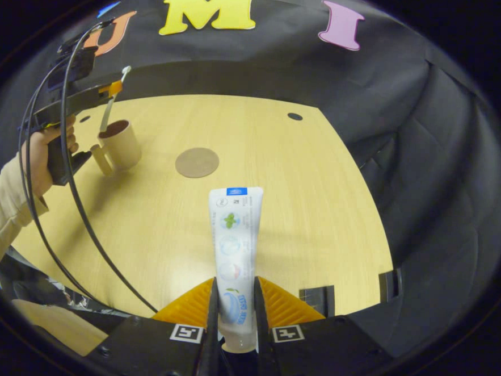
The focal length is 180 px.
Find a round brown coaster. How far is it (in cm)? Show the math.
Location: (197, 162)
Edges: (175, 165), (219, 160)
Span in pixels = √((219 − 175)² + (165 − 160)²) = 44 px
Actual span ≈ 9.4 cm
Distance = focal length × actual span ÷ span in pixels = 180 × 9.4 ÷ 44 = 38.5 cm
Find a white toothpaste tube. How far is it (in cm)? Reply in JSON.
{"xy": [234, 245], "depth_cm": 12.0}
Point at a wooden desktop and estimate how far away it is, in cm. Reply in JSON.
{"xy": [148, 217], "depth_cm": 29.2}
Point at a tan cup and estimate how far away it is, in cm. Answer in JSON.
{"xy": [120, 143], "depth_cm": 27.9}
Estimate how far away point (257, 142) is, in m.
0.435
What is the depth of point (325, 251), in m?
0.291
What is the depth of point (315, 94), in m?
0.549
